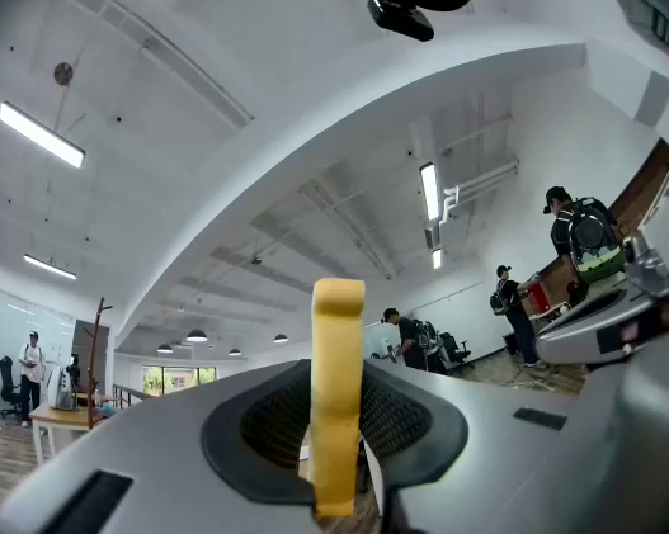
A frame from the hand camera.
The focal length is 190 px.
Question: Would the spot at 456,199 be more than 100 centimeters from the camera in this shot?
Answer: Yes

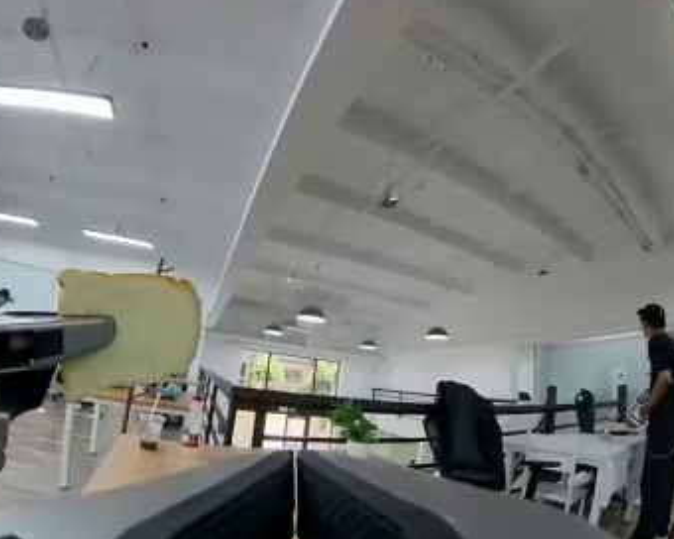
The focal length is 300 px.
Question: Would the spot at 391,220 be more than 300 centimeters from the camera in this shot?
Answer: Yes

